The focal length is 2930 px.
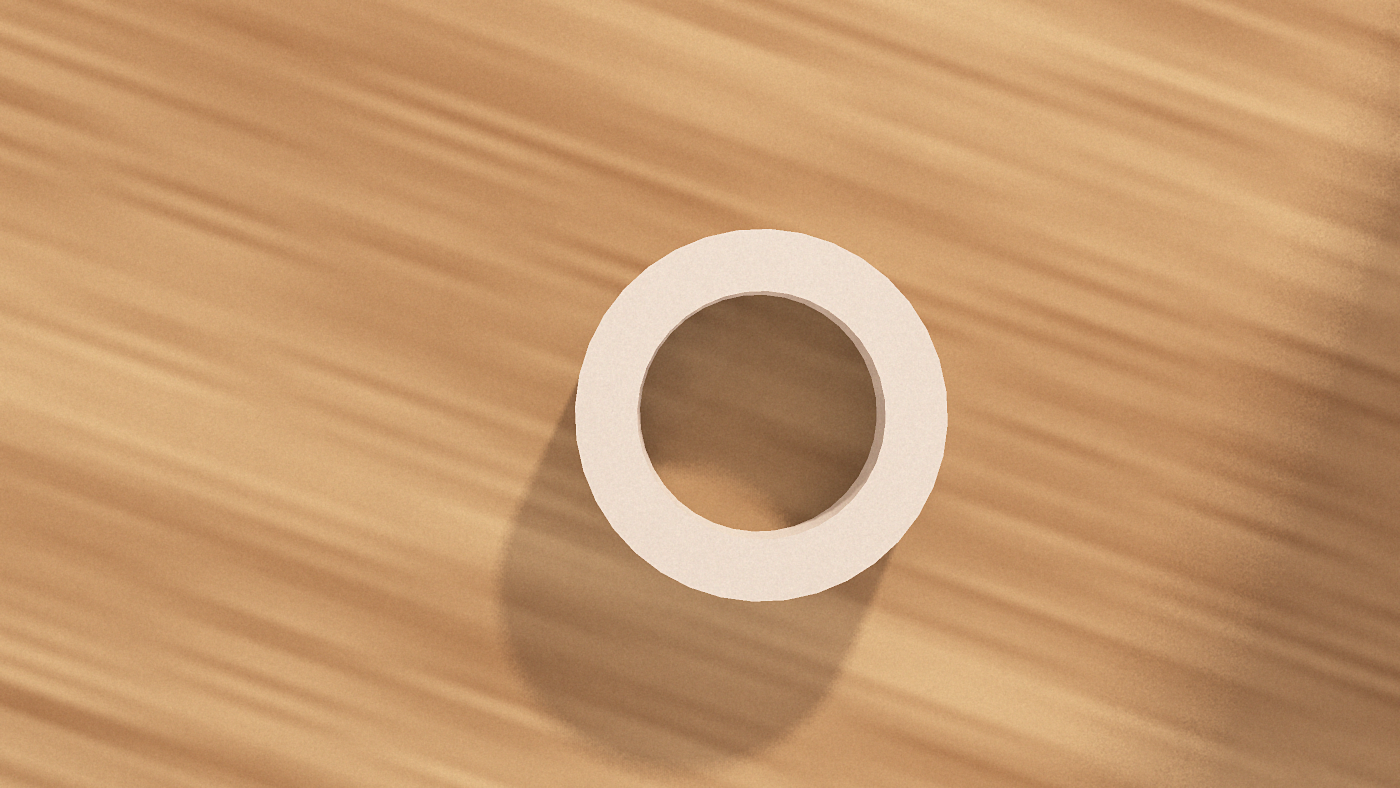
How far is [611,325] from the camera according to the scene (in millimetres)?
377

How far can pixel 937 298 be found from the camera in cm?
39.6

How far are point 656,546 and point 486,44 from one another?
0.073 metres

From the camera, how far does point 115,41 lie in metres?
0.395

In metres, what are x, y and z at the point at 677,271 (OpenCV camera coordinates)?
(-0.003, -0.016, 0.377)

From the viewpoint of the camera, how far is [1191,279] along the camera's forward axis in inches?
15.58

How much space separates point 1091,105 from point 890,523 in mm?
65

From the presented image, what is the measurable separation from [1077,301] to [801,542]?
53mm

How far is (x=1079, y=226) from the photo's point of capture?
1.298ft

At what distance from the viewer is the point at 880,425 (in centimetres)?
38.6

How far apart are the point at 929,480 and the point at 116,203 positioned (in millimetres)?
116

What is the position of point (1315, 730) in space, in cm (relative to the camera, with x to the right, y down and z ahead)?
(8.3, 4.5, 39.6)

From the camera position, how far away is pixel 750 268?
14.83 inches

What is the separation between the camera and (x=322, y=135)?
1.298ft

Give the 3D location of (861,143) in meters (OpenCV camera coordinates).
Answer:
(0.022, -0.034, 0.396)

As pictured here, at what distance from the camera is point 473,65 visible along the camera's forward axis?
0.396m

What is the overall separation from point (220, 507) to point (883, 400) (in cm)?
9.1
